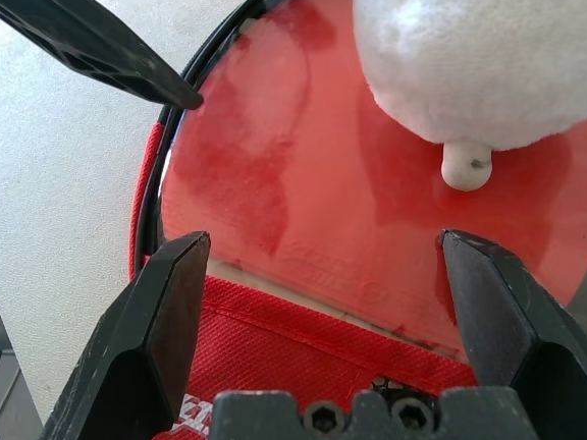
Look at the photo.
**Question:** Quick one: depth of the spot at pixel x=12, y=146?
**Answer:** ~193 mm

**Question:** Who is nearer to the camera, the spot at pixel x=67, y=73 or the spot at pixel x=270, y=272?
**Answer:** the spot at pixel x=270, y=272

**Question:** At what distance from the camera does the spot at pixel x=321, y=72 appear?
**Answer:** ~162 mm

